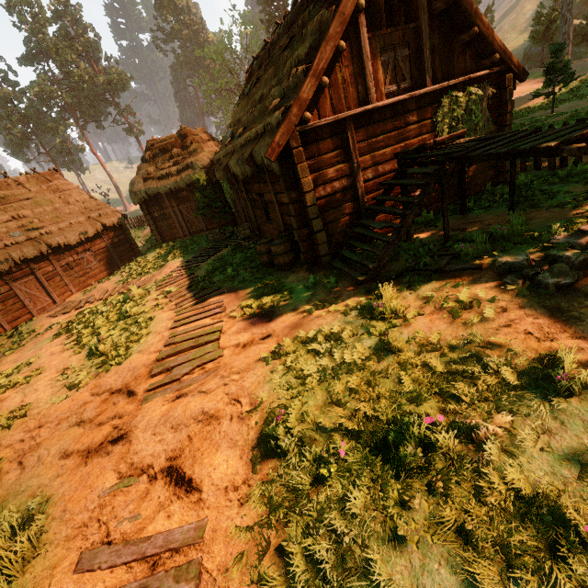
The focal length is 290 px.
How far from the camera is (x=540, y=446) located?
2812 millimetres

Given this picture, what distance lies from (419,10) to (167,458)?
39.4 feet

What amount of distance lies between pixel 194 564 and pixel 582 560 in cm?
311

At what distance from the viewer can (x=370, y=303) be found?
544 cm

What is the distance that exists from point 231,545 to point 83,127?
82.0 meters

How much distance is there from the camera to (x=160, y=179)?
19.2 metres

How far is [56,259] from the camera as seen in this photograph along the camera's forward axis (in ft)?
60.3

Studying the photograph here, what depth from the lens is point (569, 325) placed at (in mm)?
3723

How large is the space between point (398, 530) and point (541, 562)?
977mm

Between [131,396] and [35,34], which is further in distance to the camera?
[35,34]

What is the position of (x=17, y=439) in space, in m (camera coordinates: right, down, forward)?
(-5.25, 2.77, 5.59)

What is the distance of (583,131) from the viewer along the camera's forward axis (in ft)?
16.0

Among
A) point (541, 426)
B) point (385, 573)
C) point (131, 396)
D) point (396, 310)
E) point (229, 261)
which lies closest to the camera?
point (385, 573)

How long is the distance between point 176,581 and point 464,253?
265 inches

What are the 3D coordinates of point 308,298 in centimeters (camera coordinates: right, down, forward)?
(35, 10, 730)

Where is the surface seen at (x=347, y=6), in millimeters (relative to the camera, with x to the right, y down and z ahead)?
(1270, -6783, 6945)

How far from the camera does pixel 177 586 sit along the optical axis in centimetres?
264

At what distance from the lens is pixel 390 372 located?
407 centimetres

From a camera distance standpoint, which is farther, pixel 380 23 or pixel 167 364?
pixel 380 23

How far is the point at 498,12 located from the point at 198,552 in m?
111

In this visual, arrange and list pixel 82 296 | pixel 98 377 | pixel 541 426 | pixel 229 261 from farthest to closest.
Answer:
pixel 82 296 > pixel 229 261 > pixel 98 377 > pixel 541 426

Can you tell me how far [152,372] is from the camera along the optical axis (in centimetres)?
612

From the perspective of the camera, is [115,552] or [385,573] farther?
[115,552]
